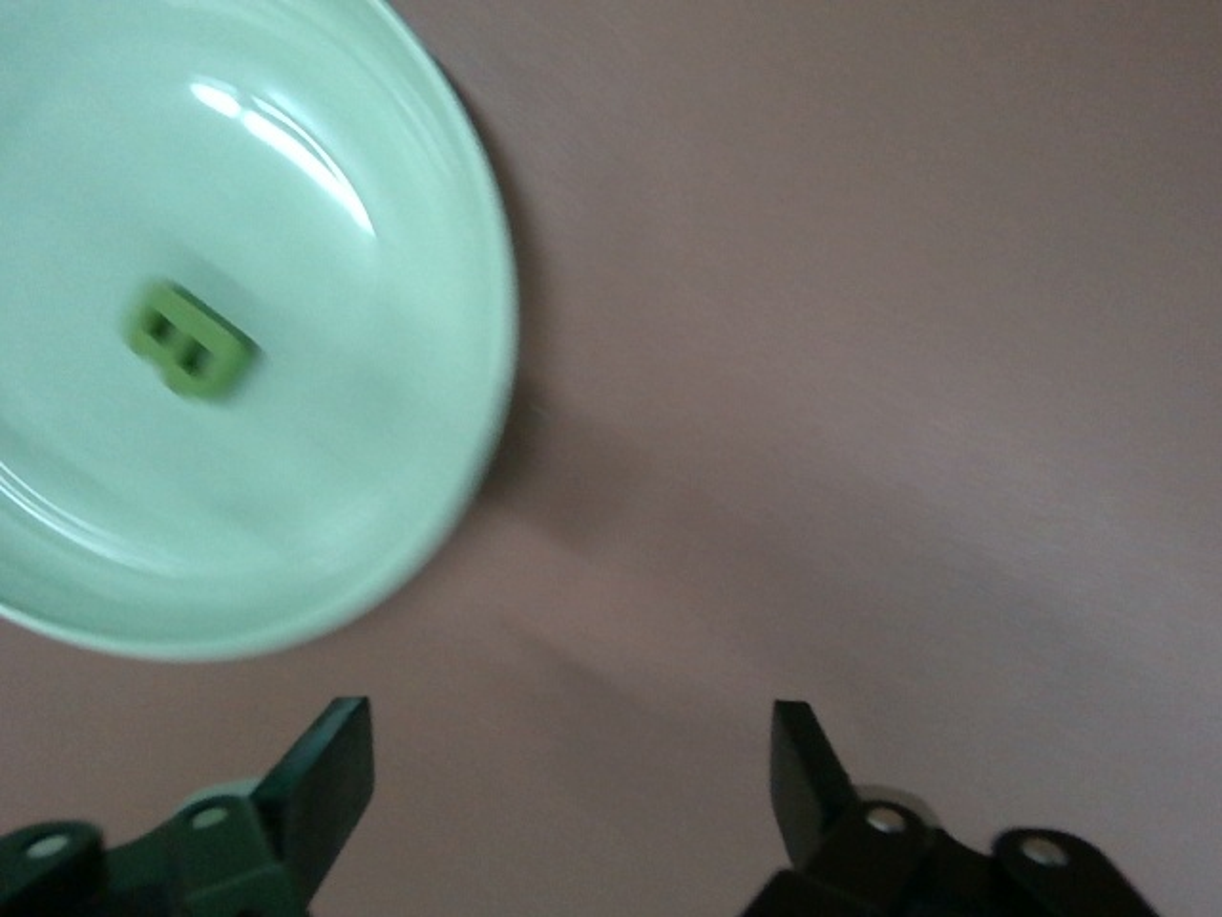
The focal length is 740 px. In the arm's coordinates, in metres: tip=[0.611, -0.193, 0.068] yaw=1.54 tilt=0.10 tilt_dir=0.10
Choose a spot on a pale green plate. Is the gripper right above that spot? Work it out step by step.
Pale green plate: pixel (270, 157)
Going straight down, the gripper lands at: (581, 619)
Gap right in the image ~ -0.080 m
Gap up in the image ~ 0.139 m
Image right, in the arm's axes = (cos(yaw), sin(yaw)) = (cos(1.54), sin(1.54)) = (0.031, 1.000)
Image up, in the arm's axes = (-sin(yaw), cos(yaw)) = (-1.000, 0.031)
Move = gap right * image right + gap up * image up = -0.080 * (0.031, 1.000) + 0.139 * (-1.000, 0.031) = (-0.141, -0.076) m
New position = tip + move = (0.611, -0.193) + (-0.141, -0.076) = (0.470, -0.269) m
Length of the move = sqrt((-0.141)**2 + (-0.076)**2) = 0.160 m
Lined up (within 0.02 m)? 0.160 >= 0.02, so no
